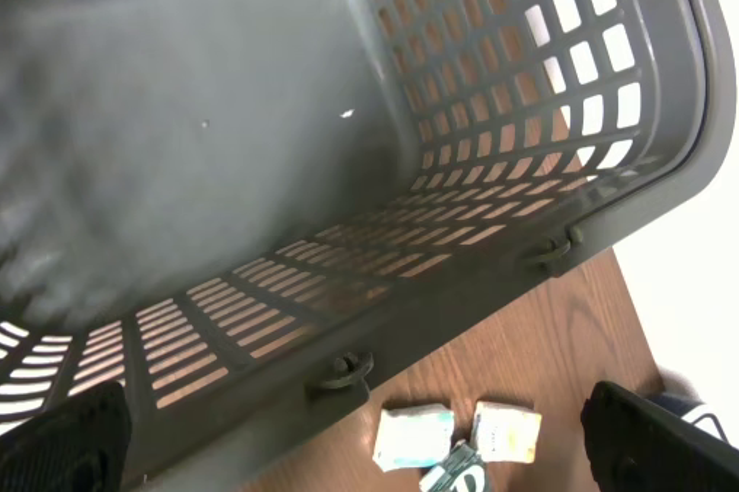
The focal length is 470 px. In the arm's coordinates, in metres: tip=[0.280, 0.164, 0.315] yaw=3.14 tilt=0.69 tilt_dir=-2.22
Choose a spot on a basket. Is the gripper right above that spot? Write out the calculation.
Basket: pixel (495, 141)
Going straight down, the gripper lands at: (175, 311)
Gap right in the image ≈ 0.220 m
Gap up in the image ≈ 0.135 m
Image right, in the arm's axes = (cos(yaw), sin(yaw)) = (cos(3.14), sin(3.14)) = (-1.000, 0.002)
Image up, in the arm's axes = (-sin(yaw), cos(yaw)) = (-0.002, -1.000)
Move = gap right × image right + gap up × image up = 0.220 × (-1.000, 0.002) + 0.135 × (-0.002, -1.000) = (-0.220, -0.135) m
Goal = tip + move = (0.280, 0.164) + (-0.220, -0.135) = (0.060, 0.029) m
Distance to move = √((-0.220)² + (-0.135)²) = 0.258 m
Lined up (within 0.02 m)? 0.258 ≥ 0.02, so no
